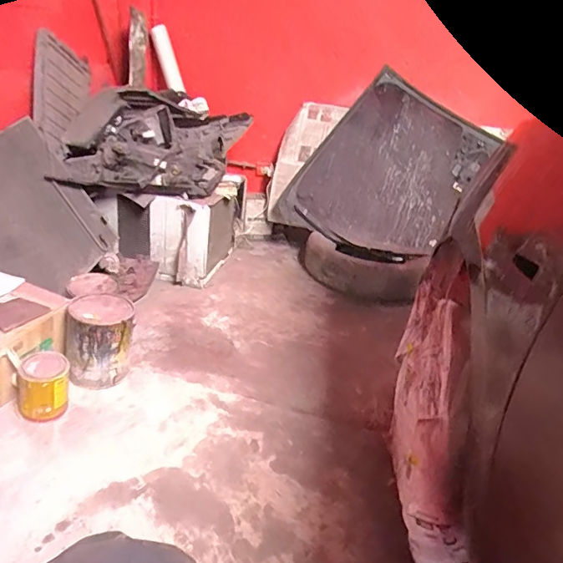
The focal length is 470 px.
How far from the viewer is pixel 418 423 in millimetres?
965

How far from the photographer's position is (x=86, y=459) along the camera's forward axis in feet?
3.337

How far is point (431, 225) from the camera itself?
73.56 inches

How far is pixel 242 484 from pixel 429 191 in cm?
129.8

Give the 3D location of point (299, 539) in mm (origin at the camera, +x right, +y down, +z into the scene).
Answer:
(37, 536, 967)

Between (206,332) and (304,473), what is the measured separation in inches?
25.17

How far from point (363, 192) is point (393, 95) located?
370mm

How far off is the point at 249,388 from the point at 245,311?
15.58 inches

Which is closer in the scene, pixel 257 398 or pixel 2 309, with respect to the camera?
pixel 2 309

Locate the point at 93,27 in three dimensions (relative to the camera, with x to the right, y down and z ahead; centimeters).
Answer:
(-50.7, -68.5, 125.7)

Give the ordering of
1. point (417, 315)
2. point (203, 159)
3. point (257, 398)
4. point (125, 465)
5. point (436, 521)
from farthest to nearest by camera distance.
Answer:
point (203, 159)
point (257, 398)
point (417, 315)
point (125, 465)
point (436, 521)

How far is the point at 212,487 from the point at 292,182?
47.51 inches

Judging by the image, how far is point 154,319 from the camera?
63.92 inches

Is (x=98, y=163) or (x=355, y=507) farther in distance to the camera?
(x=98, y=163)

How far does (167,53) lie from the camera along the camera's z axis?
1516 millimetres

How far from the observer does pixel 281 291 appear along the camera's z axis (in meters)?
1.777

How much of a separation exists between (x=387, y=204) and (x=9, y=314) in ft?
4.495

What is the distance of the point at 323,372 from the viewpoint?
4.840 ft

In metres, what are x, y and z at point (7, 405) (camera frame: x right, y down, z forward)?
(-0.604, 0.274, 1.028)

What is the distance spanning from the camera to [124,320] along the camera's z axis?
1.116 meters

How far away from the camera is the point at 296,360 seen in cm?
151.1

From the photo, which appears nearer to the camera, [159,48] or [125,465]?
[125,465]

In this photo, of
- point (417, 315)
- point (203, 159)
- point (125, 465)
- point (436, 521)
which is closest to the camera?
point (436, 521)
